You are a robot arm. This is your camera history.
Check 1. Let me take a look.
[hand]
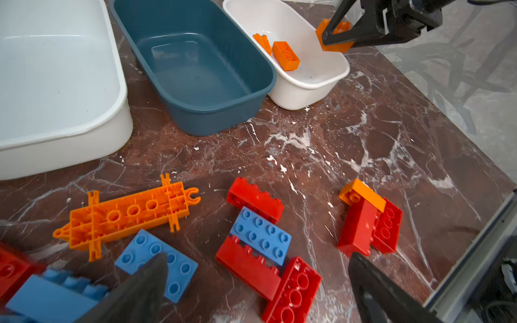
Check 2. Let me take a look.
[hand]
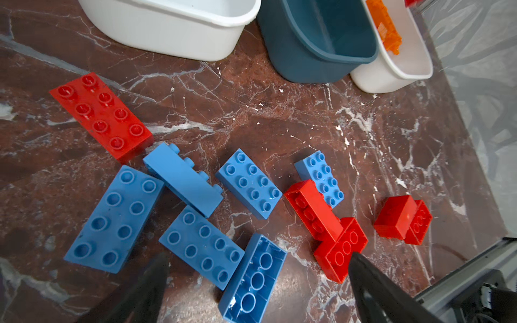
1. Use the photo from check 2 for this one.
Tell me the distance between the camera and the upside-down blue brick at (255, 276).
The camera is 160 millimetres from the upside-down blue brick at (255, 276).
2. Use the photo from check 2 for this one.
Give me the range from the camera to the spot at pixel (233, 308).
147 millimetres from the camera.
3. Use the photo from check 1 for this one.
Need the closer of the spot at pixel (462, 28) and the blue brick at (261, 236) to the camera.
The blue brick at (261, 236).
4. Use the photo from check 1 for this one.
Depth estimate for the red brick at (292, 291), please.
Around 177 millimetres.
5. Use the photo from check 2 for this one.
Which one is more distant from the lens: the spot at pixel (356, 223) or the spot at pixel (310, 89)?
The spot at pixel (310, 89) is deeper.
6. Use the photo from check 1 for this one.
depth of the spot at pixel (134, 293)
Estimated at 71 millimetres.
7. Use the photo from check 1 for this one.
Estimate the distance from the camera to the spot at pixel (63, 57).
I'd say 262 millimetres.
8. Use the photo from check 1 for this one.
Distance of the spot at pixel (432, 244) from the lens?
272 millimetres from the camera.
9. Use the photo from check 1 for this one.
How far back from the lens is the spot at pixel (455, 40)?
Its depth is about 470 millimetres.
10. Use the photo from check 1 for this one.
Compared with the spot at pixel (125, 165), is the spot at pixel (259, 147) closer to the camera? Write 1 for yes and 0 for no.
0
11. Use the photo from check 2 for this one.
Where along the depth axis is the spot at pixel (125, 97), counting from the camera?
It's roughly 167 millimetres from the lens.
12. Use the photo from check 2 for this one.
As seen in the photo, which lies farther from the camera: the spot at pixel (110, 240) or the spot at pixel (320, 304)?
It would be the spot at pixel (320, 304).
